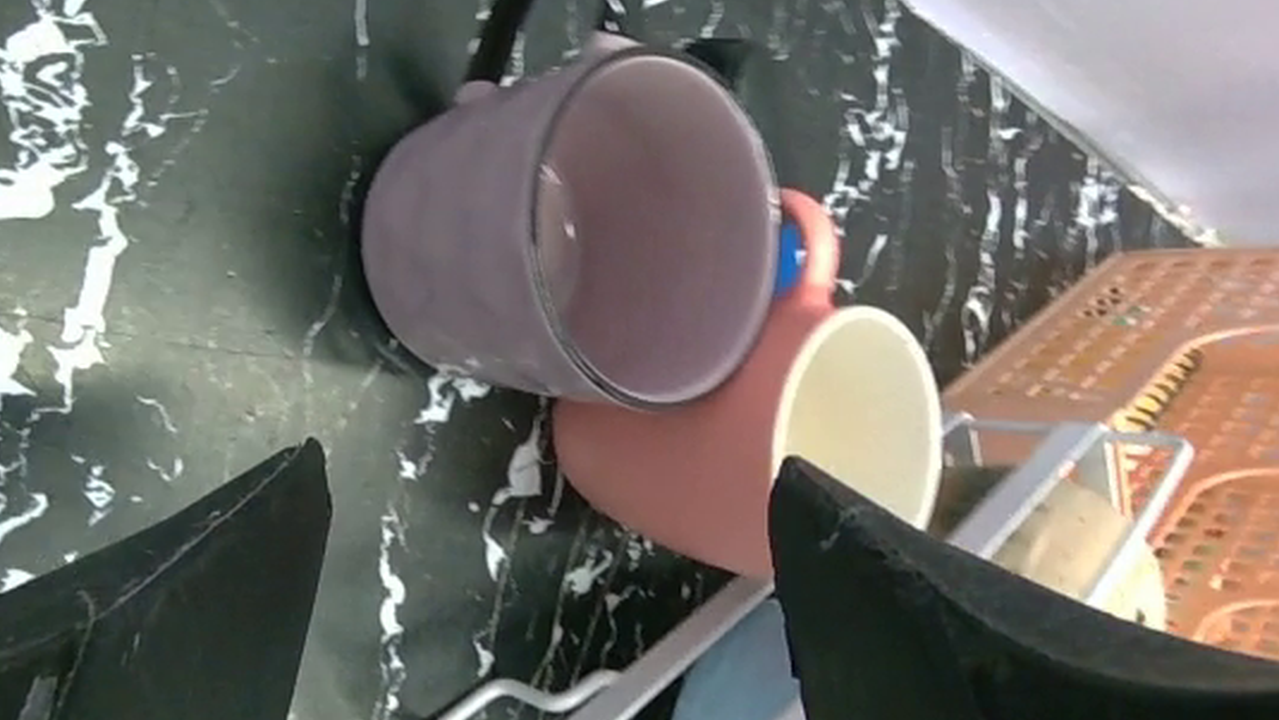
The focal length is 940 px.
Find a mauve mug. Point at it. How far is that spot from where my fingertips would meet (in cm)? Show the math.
Where the fingertips would meet: pixel (543, 470), depth: about 14.9 cm
Mauve mug: pixel (567, 238), depth: about 31.2 cm
Ahead = object depth - fingertip depth = 31.2 - 14.9 = 16.3 cm
Right of the fingertips: about 0.6 cm
Down from the fingertips: about -5.6 cm
Distance = sqrt(ahead^2 + right^2 + down^2) = sqrt(16.3^2 + 0.6^2 + (-5.6)^2) = 17.2 cm
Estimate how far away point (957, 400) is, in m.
0.482
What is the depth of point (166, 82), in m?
0.236
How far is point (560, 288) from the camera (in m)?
0.311
